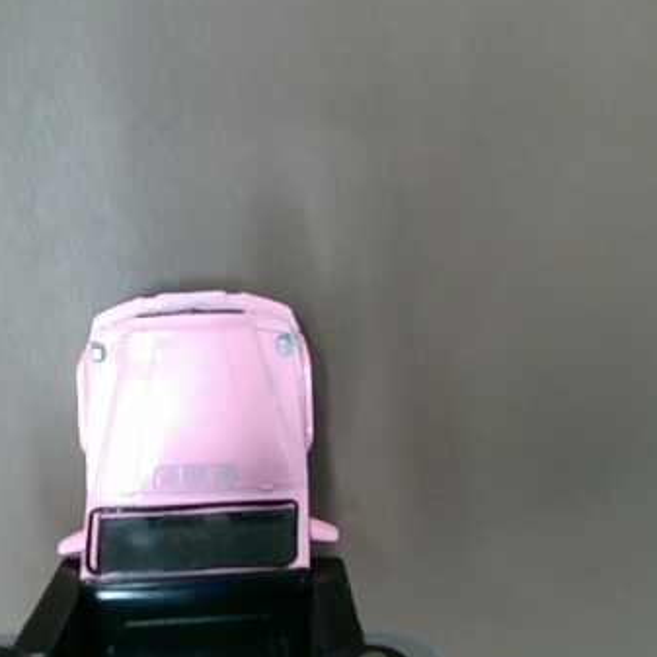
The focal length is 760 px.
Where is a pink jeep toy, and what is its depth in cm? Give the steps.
Position in the image: (195, 429)
Edge pixels: (186, 292), (199, 572)
Span in the image = √((199 − 186)² + (572 − 292)²) = 280 px
True span ≈ 6.1 cm
Distance from the camera = focal length × true span / span in the image = 760 × 6.1 / 280 = 16.6 cm
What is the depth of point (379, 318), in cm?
18.1
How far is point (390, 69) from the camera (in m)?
0.18
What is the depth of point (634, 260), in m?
0.18
